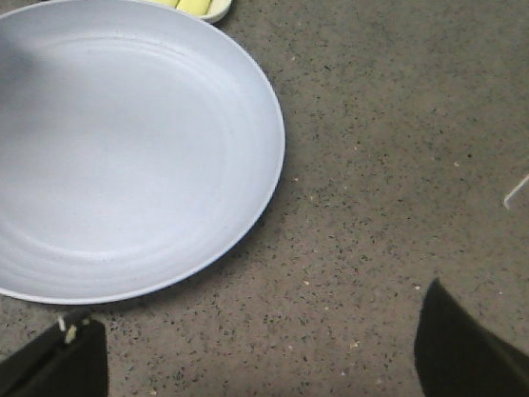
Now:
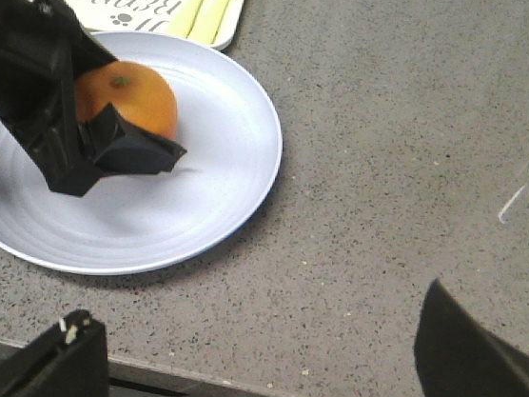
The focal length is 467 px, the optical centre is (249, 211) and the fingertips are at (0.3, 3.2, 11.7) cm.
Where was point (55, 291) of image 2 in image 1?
[20, 316]
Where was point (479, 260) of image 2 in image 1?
[500, 281]
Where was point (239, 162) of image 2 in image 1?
[234, 161]
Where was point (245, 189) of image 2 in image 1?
[241, 194]
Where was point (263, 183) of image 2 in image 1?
[261, 190]
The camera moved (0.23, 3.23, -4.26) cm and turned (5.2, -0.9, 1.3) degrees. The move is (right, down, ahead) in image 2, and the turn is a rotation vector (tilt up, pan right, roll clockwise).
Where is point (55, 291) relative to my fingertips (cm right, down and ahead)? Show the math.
Same point in image 1: (20, 316)
Lens distortion: small
With the camera's turn undone = (20, 316) rotated by (-5.2, 0.9, -1.3) degrees = (26, 366)
Parallax in y = 366 - 291 = 75 px
Pixels from centre = 366 - 211 = 155 px
Depth = (focal length × move down - pixels from centre × move ahead) / parallax = (467 × 3.23 - 155 × (-4.26)) / 75 = (1508.41 - (-660.3)) / 75 = 2168.71 / 75 = 28.9 cm
Right of the camera = (x - centre x) × depth / focal length = (55 - 249) × 28.9 / 467 = -12.0 cm
Down from the camera = (y - centre y) × depth / focal length = (291 - 211) × 28.9 / 467 = 5.0 cm
Offset = (right, down, depth) - fingertips = (-12.0, 5.0, 28.9) - (0.3, 3.2, 11.7) = (-12.3, 1.8, 17.2) cm
Between the fingers? no
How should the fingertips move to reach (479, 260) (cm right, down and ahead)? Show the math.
Same point in image 1: (500, 281)
Lens distortion: small
With the camera's turn undone = (500, 281) rotated by (-5.2, 0.9, -1.3) degrees = (516, 320)
Parallax in y = 320 - 260 = 60 px
Pixels from centre = 320 - 211 = 109 px
Depth = (focal length × move down - pixels from centre × move ahead) / parallax = (467 × 3.23 - 109 × (-4.26)) / 60 = (1508.41 - (-464.34)) / 60 = 1972.75 / 60 = 32.9 cm
Right of the camera ≈ 16.0 cm
Down from the camera ≈ 3.4 cm
Offset = (right, down, depth) - fingertips = (16.0, 3.4, 32.9) - (0.3, 3.2, 11.7) = (15.7, 0.2, 21.2) cm
Between the fingers? no
